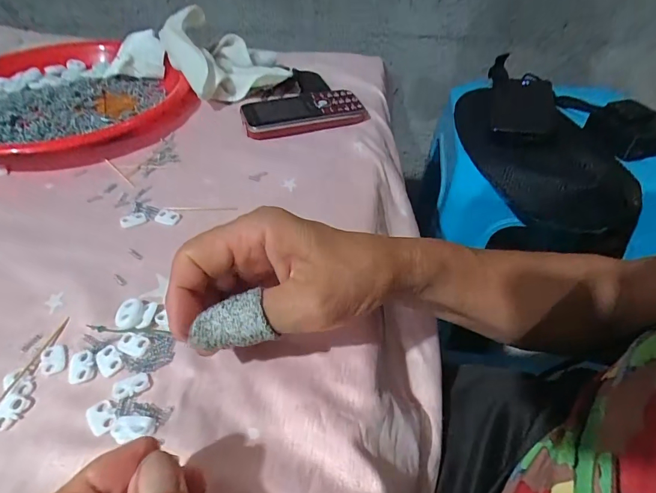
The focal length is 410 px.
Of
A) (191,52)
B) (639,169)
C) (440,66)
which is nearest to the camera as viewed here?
(191,52)

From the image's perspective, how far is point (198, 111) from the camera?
0.427 meters

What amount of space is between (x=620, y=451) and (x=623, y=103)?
49.6 centimetres

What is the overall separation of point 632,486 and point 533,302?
133 mm

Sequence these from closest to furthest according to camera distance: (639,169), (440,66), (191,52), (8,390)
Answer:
(8,390), (191,52), (639,169), (440,66)

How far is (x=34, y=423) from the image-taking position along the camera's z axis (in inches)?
8.35

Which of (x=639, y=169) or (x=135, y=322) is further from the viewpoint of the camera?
(x=639, y=169)

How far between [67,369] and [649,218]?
60.5cm

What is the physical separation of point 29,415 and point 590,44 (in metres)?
0.902

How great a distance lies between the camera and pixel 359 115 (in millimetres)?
418

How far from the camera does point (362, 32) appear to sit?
790 millimetres

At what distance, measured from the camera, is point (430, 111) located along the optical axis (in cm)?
90.4

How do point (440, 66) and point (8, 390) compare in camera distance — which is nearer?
point (8, 390)

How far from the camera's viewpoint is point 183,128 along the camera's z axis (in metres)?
0.407

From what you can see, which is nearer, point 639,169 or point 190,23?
point 190,23

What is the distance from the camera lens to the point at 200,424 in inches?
8.31

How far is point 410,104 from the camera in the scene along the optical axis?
84.6 cm

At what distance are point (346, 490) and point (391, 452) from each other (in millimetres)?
41

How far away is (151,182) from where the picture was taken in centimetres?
34.8

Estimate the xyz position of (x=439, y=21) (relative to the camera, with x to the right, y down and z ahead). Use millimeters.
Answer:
(194, -392, 712)

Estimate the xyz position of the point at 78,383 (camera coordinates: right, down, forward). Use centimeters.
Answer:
(-13.8, 7.6, 22.6)

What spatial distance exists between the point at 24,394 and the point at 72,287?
7.2 centimetres

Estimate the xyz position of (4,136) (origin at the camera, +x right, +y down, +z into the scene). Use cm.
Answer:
(-29.8, -10.1, 37.6)
